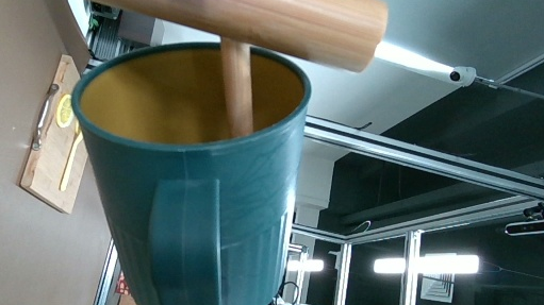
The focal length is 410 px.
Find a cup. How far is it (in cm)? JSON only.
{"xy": [198, 199], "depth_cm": 10.6}
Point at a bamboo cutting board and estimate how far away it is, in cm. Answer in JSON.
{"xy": [45, 167], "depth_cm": 70.2}
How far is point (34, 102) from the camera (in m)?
0.639
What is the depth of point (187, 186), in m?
0.109
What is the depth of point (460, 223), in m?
1.321
